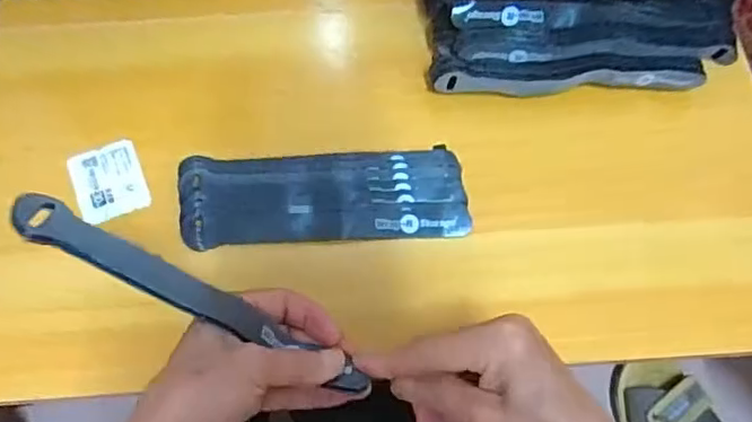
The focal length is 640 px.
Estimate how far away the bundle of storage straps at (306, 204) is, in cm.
45.6
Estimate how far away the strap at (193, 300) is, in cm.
32.4
